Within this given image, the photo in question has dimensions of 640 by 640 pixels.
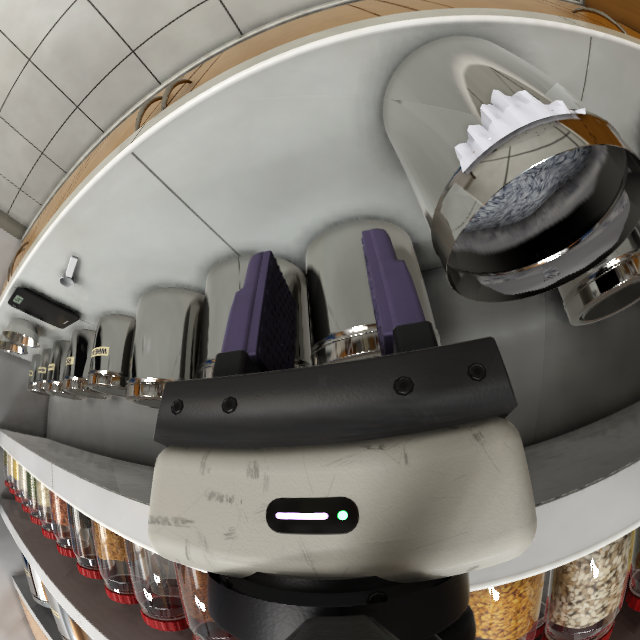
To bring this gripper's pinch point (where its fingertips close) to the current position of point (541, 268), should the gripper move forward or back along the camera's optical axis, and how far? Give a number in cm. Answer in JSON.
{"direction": "forward", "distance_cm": 12.2}

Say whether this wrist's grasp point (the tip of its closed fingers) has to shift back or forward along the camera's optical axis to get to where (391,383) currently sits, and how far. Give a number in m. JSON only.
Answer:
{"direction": "back", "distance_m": 0.067}

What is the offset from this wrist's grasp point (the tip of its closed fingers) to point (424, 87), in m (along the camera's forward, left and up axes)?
(0.044, -0.086, 0.174)

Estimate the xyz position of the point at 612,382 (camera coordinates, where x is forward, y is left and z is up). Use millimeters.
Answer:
(356, -599, -128)

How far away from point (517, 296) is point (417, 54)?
0.896 feet

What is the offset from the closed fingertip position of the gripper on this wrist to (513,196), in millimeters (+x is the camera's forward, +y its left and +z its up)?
(95, -193, 103)

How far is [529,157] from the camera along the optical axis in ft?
0.35

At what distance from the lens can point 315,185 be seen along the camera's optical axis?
14.53 inches

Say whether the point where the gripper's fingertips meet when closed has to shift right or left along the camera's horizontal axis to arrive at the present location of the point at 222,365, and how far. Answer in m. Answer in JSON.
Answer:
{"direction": "left", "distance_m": 0.032}

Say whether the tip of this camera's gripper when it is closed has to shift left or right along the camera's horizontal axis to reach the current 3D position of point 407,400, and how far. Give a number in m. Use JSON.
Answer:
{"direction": "right", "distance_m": 0.017}

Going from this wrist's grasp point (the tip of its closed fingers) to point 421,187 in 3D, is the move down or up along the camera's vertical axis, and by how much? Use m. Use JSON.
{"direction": "up", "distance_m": 0.086}

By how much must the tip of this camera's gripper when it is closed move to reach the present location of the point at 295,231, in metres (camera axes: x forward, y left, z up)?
(0.327, 0.043, 0.124)

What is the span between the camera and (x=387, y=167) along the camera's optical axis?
13.54 inches

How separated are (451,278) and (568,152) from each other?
0.18m

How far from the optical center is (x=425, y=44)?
180 mm

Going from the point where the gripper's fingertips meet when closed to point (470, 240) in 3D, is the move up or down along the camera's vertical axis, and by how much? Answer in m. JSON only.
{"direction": "up", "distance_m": 0.070}

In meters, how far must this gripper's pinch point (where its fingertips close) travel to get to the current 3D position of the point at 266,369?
0.06

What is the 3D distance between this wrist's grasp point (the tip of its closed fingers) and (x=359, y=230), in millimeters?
324

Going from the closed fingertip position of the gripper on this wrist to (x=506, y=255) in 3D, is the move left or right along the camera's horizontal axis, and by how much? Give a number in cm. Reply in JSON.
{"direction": "right", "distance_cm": 21.4}

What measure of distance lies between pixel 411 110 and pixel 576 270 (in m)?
0.24
